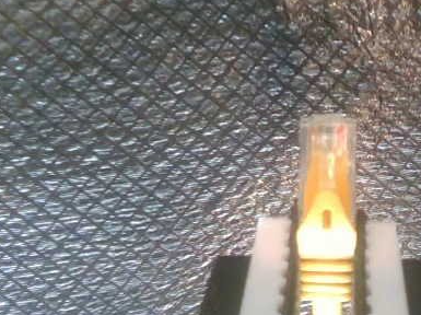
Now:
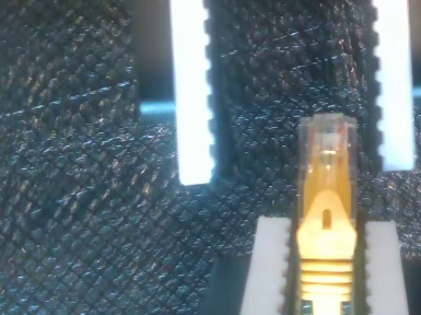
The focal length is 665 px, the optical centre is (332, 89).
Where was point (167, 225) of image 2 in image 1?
[113, 16]
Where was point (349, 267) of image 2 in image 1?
moved
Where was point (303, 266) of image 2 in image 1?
moved
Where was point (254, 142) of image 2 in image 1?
out of view
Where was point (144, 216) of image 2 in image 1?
[79, 0]
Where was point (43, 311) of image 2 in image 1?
out of view
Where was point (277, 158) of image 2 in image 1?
out of view
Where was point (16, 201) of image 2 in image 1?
out of view
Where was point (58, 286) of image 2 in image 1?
out of view
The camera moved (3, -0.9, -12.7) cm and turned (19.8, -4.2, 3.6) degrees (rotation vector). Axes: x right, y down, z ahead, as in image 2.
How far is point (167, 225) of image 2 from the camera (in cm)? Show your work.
Match in image 1: (113, 16)
Lens distortion: small
With the camera's turn undone = (113, 16) rotated by (-19.8, 4.2, -3.6) degrees = (165, 261)
Shift in y = 261 - 225 = 36 px
Pixels from centre = 261 - 89 = 172 px
Depth = (focal length * move down - pixels from centre * move ahead) / shift = (665 * (-0.9) - 172 * (-12.7)) / 36 = (-598.5 - (-2184.4)) / 36 = 1585.9 / 36 = 44.1 cm
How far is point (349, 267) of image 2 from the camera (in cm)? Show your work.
Match in image 1: it moved, so can't triangulate
Estimated depth ≈ 12.9 cm
